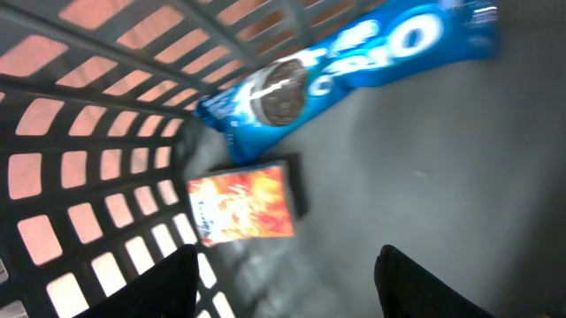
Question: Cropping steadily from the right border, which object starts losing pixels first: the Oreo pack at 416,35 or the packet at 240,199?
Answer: the Oreo pack

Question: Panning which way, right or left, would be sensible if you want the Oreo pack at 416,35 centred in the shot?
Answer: right

